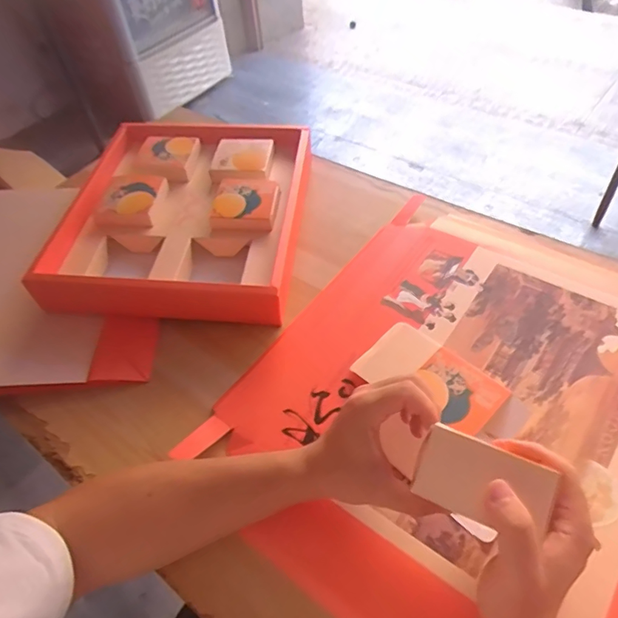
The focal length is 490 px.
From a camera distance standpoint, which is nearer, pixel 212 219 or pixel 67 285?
pixel 67 285

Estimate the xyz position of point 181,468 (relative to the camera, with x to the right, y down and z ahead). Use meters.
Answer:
(-0.114, 0.142, 0.432)

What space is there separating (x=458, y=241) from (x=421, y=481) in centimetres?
38.3

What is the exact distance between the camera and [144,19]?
6.666 feet

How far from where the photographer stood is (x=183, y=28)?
1981mm

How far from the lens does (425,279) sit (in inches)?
24.01

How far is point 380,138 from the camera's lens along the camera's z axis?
7.194 feet

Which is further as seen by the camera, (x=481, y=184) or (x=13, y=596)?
(x=481, y=184)

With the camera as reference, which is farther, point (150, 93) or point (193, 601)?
point (150, 93)

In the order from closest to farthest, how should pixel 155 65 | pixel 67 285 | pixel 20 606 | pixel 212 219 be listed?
pixel 20 606 < pixel 67 285 < pixel 212 219 < pixel 155 65

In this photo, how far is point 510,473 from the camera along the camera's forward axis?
32.5 centimetres

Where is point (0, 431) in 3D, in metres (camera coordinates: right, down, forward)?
(-0.893, 0.356, 1.407)

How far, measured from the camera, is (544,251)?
2.077 ft

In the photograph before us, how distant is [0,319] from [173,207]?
26.7 centimetres

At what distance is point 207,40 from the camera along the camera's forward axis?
2.073 meters

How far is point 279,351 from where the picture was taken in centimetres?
57.5

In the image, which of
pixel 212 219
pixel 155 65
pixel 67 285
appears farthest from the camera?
pixel 155 65

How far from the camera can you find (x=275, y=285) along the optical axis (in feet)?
1.894

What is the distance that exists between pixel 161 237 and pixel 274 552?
1.422 ft

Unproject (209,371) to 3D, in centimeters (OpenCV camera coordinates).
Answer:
(-12.1, 7.6, 58.7)

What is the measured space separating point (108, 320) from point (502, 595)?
525 millimetres

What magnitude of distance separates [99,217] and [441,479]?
1.848ft

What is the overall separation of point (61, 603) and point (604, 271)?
652mm
